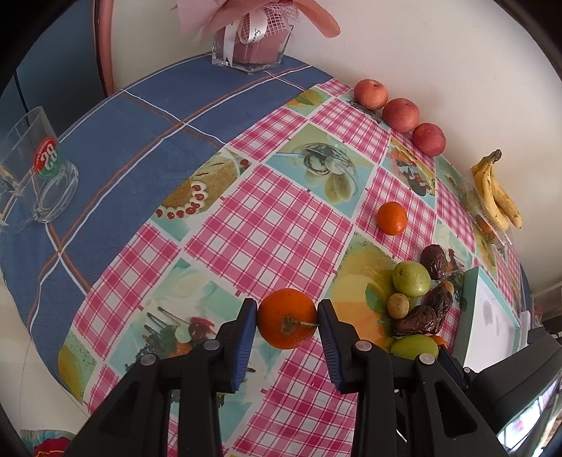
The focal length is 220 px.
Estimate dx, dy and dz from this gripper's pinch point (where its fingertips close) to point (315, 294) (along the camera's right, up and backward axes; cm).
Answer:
(2.7, -0.6, -5.4)

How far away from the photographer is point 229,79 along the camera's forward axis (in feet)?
0.919

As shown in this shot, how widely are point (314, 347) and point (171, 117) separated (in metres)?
0.315

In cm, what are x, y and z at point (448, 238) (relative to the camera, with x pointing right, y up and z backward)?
(25.8, 1.5, -26.7)

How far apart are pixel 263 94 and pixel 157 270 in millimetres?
297

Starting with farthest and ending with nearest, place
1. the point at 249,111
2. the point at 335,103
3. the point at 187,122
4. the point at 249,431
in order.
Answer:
the point at 335,103 → the point at 249,111 → the point at 187,122 → the point at 249,431

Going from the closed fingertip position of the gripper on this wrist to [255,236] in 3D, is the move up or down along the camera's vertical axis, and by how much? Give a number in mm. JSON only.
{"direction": "up", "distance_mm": 44}

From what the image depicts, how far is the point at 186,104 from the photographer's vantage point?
233 millimetres

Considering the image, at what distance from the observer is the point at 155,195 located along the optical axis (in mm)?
178

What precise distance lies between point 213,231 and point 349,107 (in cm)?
33.3

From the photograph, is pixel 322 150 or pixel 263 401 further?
pixel 322 150

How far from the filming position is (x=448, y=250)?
26.0 centimetres

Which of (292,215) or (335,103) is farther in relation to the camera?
(335,103)

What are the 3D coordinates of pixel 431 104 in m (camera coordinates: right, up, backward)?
(0.326, 0.319, -0.316)

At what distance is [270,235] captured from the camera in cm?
19.3

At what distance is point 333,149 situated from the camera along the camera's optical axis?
0.261 m

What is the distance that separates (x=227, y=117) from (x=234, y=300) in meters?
0.228

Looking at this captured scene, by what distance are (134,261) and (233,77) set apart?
1.123 feet

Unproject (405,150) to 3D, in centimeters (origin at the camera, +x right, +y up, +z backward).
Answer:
(21.8, 17.5, -31.7)

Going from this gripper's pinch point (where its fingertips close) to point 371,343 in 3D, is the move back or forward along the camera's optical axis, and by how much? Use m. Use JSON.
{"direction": "back", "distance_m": 0.057}

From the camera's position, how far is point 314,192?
0.735 ft

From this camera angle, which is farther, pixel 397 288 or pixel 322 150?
pixel 322 150

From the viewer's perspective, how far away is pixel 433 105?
315 millimetres

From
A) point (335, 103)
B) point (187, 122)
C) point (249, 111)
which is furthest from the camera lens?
point (335, 103)

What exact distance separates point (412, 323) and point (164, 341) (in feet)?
0.723

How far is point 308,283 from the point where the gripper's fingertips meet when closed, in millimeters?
59

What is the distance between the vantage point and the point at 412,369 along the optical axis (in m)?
0.062
